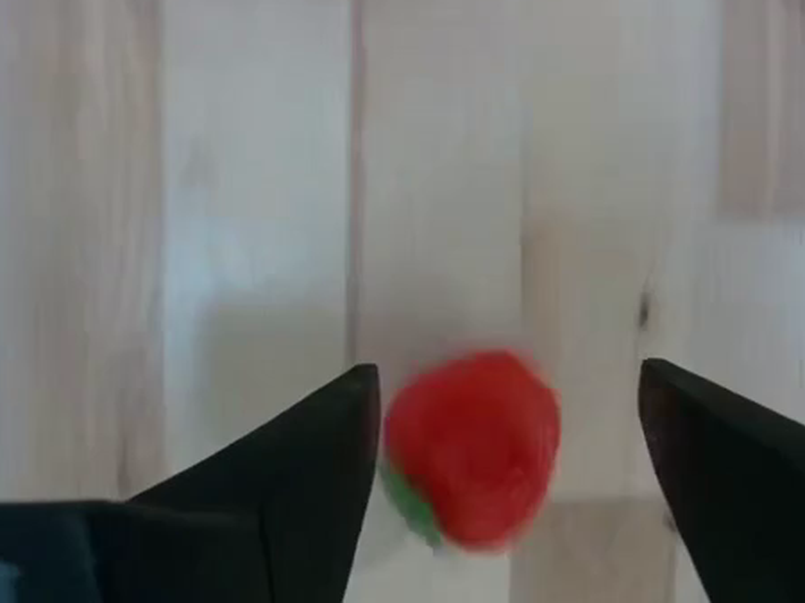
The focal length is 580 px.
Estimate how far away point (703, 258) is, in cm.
15.2
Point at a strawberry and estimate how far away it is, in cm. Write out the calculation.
Pixel: (474, 446)
Endpoints: (472, 353), (472, 550)
Span in pixels = 550 − 353 = 197 px
Actual span ≈ 4.5 cm
Distance from the camera = focal length × actual span / span in pixels = 580 × 4.5 / 197 = 13.2 cm
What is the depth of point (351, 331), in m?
0.14
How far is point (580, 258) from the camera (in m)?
0.15
